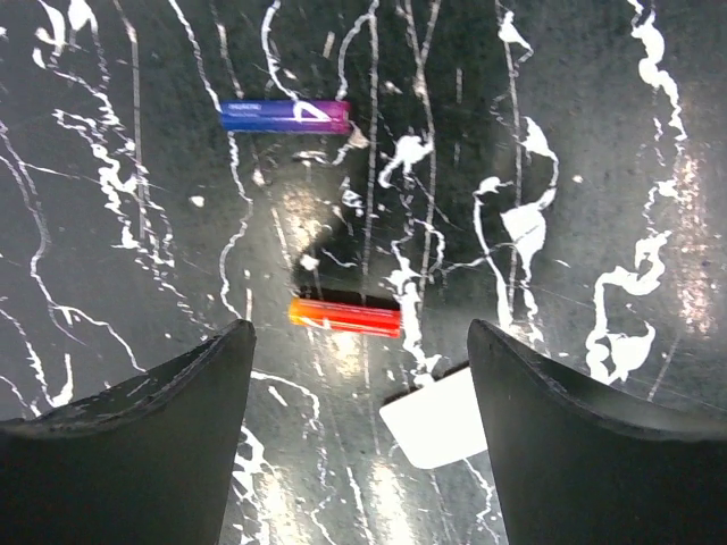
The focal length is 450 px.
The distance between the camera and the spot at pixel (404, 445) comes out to 188 mm.
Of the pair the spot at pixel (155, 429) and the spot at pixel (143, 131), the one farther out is the spot at pixel (143, 131).
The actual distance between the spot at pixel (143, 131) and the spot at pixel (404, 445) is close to 162 mm.
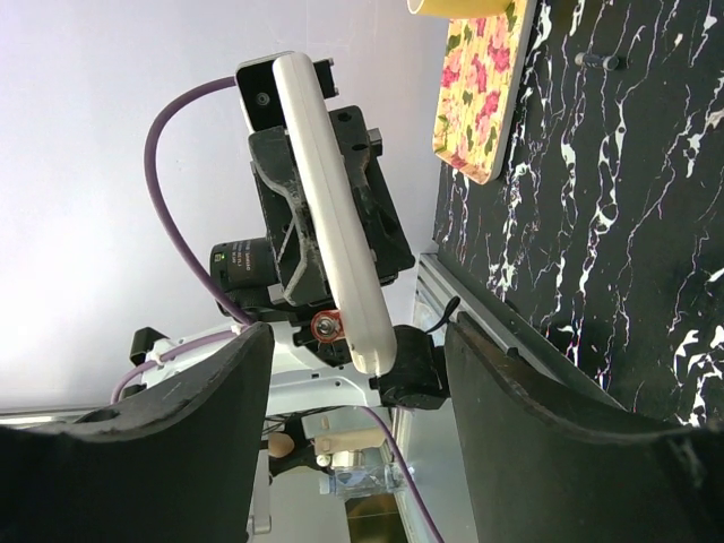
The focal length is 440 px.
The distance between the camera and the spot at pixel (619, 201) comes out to 340 mm.
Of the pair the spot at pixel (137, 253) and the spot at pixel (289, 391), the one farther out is the spot at pixel (137, 253).
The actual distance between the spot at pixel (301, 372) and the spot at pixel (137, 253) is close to 417 mm.
